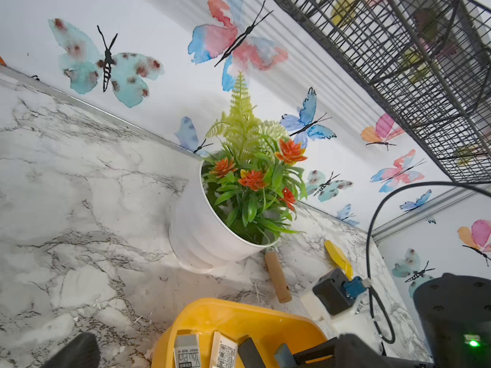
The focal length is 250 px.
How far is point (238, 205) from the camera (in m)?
0.276
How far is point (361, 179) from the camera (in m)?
0.655
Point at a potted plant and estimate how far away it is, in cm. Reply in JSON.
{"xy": [232, 215], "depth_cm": 27.7}
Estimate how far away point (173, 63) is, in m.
0.388
